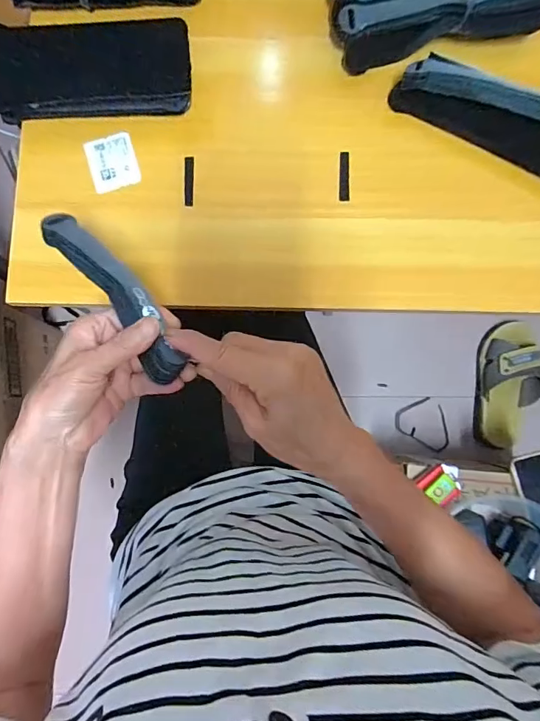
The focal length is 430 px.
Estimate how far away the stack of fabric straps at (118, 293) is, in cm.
31.9
